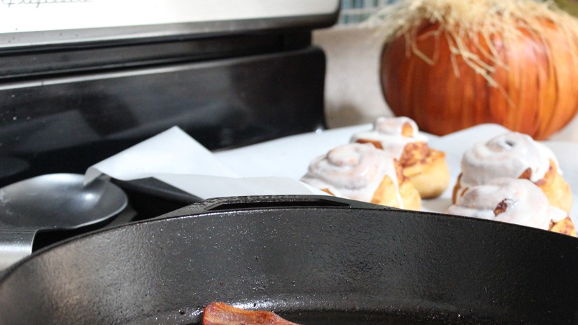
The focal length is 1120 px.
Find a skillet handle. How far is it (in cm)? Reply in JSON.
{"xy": [269, 203], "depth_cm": 66.7}
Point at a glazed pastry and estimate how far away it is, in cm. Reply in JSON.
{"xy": [513, 205], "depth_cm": 77.1}
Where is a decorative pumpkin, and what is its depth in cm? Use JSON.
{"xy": [483, 58], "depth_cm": 106.4}
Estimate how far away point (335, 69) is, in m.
1.255
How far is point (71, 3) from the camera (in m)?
0.807
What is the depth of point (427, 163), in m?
0.983
